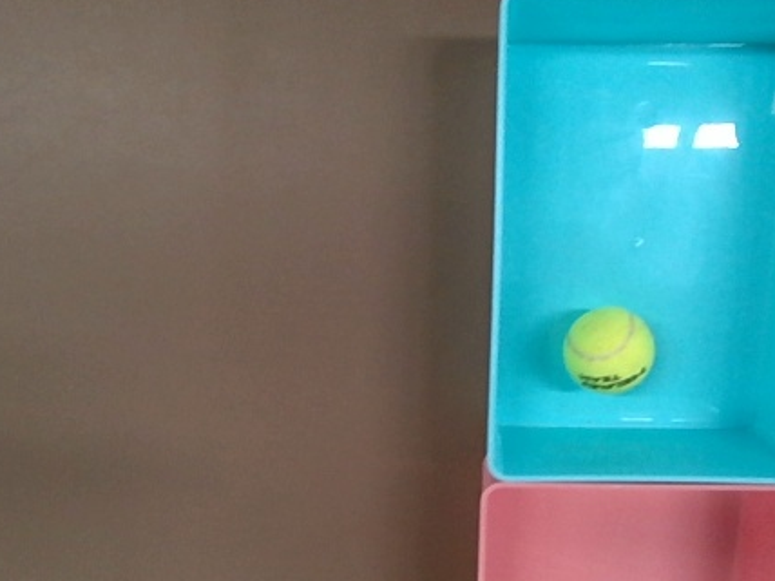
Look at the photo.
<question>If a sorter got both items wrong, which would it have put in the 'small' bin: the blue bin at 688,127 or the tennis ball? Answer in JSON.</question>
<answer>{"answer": "the blue bin"}</answer>
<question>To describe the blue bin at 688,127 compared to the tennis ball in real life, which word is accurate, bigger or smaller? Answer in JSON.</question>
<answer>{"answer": "bigger"}</answer>
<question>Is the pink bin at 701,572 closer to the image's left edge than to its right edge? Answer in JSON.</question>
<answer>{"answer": "no"}</answer>
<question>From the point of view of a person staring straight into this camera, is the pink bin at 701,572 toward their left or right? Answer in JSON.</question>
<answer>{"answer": "left"}</answer>
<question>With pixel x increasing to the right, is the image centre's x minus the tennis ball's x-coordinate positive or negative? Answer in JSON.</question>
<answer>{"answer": "negative"}</answer>
